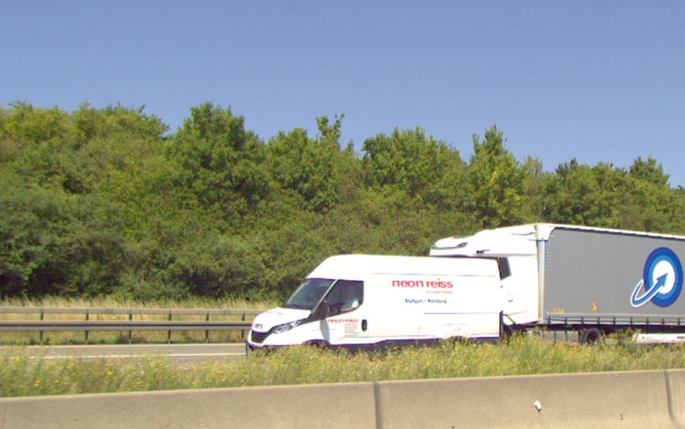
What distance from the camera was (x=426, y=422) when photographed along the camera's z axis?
589cm

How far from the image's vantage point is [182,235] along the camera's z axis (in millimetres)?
36843

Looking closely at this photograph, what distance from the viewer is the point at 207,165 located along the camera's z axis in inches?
1619

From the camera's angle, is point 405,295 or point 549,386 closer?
point 549,386

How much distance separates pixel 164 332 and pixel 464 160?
41.2 m

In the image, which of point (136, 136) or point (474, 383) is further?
point (136, 136)

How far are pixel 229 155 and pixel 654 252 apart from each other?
26318mm

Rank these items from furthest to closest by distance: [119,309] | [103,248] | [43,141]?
[43,141]
[103,248]
[119,309]

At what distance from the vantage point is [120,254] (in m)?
34.8

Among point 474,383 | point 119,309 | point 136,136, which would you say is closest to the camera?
point 474,383

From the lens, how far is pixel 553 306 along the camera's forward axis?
73.9 feet

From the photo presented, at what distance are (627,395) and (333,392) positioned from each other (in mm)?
3325

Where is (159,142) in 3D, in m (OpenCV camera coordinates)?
(-10.39, -3.85, 42.70)

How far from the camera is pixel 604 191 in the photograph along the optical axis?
5416 centimetres

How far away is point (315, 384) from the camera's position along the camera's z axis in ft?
18.2

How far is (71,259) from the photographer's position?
3312 cm

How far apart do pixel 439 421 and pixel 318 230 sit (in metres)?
35.2

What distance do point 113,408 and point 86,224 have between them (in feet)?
97.2

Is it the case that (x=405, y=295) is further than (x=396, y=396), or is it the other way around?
(x=405, y=295)

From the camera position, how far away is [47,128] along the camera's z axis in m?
43.5

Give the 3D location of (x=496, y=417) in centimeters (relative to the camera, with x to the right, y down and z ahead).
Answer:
(138, 174, 621)

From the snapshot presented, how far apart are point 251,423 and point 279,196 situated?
124ft

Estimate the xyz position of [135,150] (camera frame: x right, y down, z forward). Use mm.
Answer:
(-12138, -3517, 44057)
